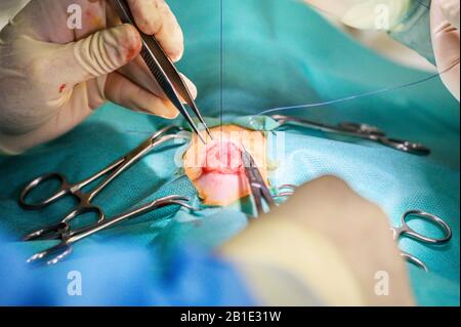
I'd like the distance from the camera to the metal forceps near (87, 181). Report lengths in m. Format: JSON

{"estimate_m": 0.540}

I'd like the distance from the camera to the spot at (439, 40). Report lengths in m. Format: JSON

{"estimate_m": 0.517}

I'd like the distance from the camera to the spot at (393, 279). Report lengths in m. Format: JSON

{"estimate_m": 0.488}

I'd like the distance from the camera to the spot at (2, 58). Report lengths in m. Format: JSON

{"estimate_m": 0.529}

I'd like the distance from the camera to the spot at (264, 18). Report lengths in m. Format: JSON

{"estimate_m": 0.542}

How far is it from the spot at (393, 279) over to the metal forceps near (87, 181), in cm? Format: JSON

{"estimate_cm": 18.6}

